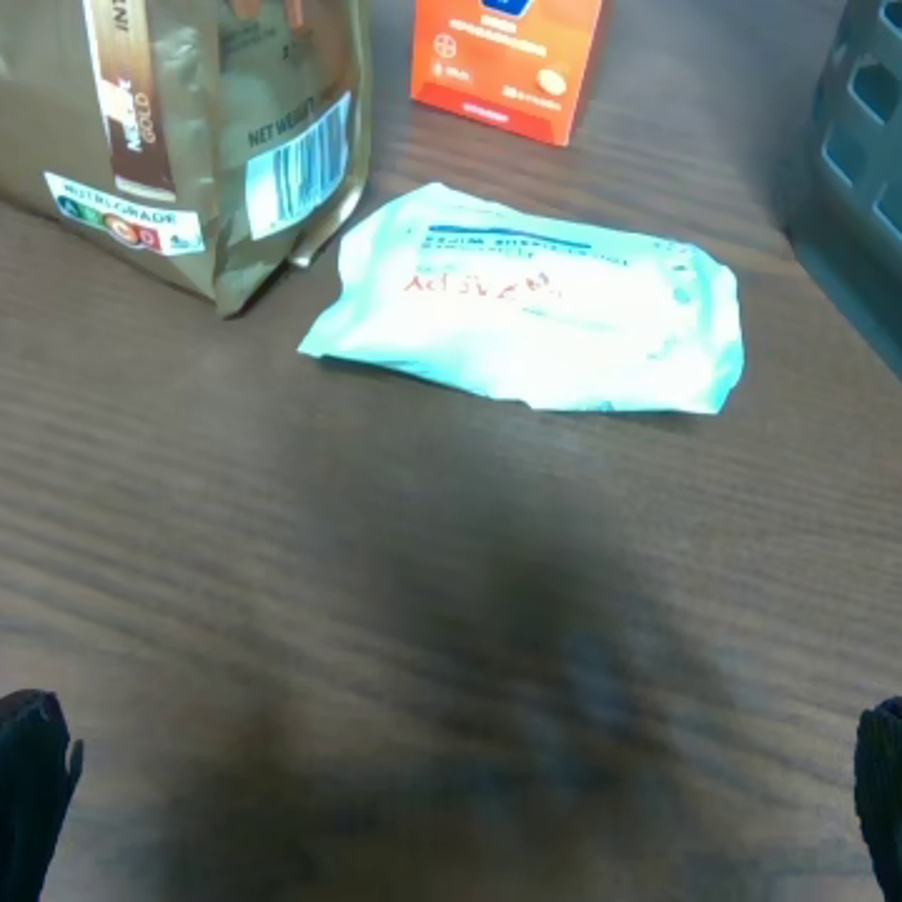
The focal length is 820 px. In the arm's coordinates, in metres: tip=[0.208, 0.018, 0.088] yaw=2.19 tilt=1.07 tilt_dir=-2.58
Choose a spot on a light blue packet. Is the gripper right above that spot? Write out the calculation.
Light blue packet: at (552, 314)
Where the gripper would land: (405, 867)
Gap right in the picture: about 0.034 m
Gap up in the picture: about 0.140 m
Picture right, in the arm's axes = (cos(yaw), sin(yaw)) = (cos(2.19), sin(2.19)) = (-0.580, 0.814)
Picture up, in the arm's axes = (-sin(yaw), cos(yaw)) = (-0.814, -0.580)
Move = gap right * picture right + gap up * picture up = 0.034 * (-0.580, 0.814) + 0.140 * (-0.814, -0.580) = (-0.134, -0.054) m
Goal = tip + move = (0.208, 0.018) + (-0.134, -0.054) = (0.074, -0.036) m
Distance to move = sqrt((-0.134)^2 + (-0.054)^2) = 0.144 m
Lined up (within 0.02 m)? 0.144 >= 0.02, so no
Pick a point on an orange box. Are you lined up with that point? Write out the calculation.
Orange box: at (497, 48)
Where the gripper would land: (405, 867)
Gap right in the picture: about 0.019 m
Gap up in the picture: about 0.270 m
Picture right, in the arm's axes = (cos(yaw), sin(yaw)) = (cos(2.19), sin(2.19)) = (-0.580, 0.814)
Picture up, in the arm's axes = (-sin(yaw), cos(yaw)) = (-0.814, -0.580)
Move = gap right * picture right + gap up * picture up = 0.019 * (-0.580, 0.814) + 0.270 * (-0.814, -0.580) = (-0.231, -0.141) m
Goal = tip + move = (0.208, 0.018) + (-0.231, -0.141) = (-0.023, -0.123) m
Distance to move = sqrt((-0.231)^2 + (-0.141)^2) = 0.271 m
Lined up (within 0.02 m)? 0.271 >= 0.02, so no
